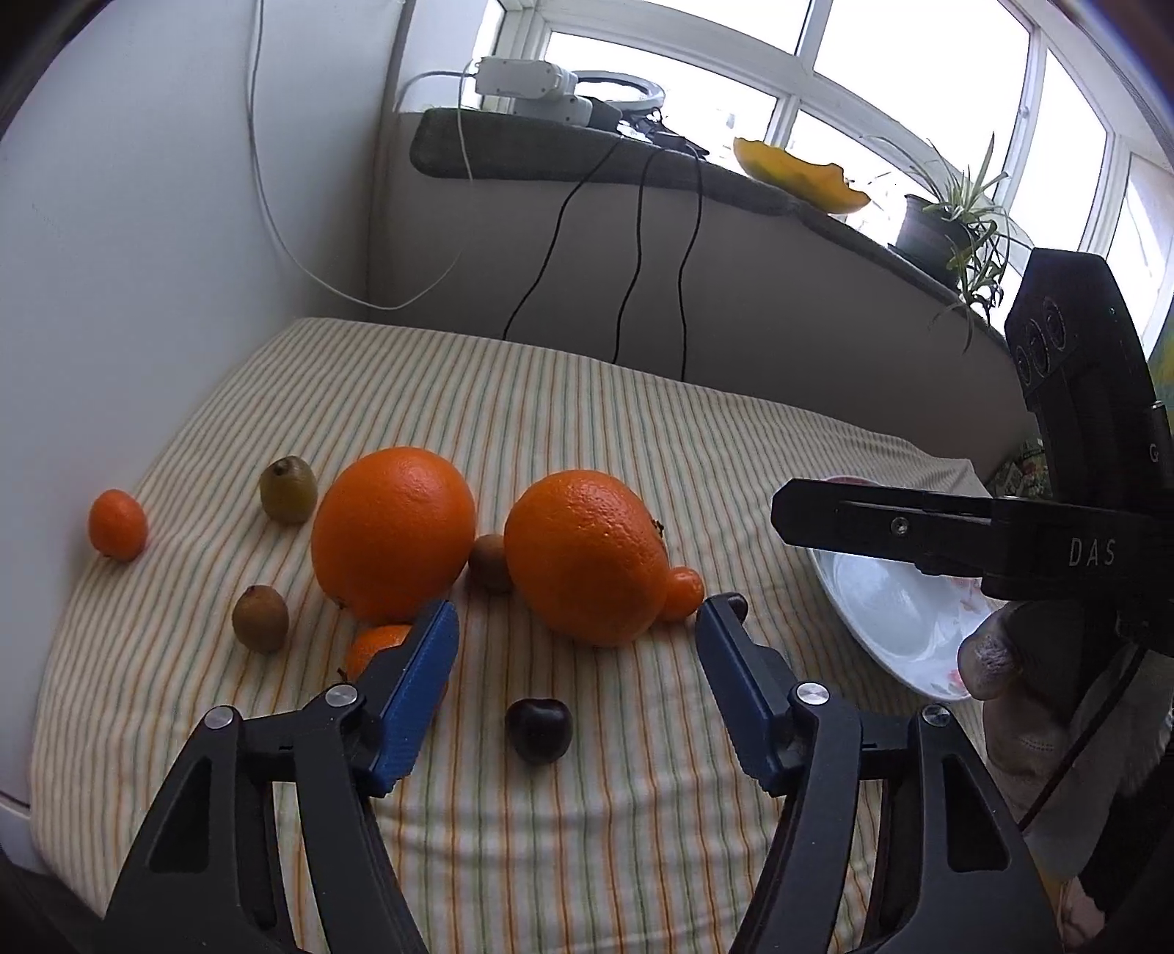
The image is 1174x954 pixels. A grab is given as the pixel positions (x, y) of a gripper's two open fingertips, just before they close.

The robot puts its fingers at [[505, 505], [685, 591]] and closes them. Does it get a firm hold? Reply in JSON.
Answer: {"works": true}

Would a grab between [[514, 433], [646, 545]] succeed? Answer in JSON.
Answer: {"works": false, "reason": "slips"}

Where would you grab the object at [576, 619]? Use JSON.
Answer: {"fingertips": [[513, 497], [662, 644]]}

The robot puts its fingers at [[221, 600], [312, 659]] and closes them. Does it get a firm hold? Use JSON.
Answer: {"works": true}

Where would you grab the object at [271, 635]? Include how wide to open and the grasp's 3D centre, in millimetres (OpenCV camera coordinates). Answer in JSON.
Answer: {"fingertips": [[231, 600], [306, 648]], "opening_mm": 47, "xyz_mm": [-135, 58, 155]}

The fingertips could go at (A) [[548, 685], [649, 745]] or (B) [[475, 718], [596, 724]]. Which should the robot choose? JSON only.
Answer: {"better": "B", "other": "slips"}

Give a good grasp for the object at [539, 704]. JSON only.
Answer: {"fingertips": [[480, 704], [589, 765]]}

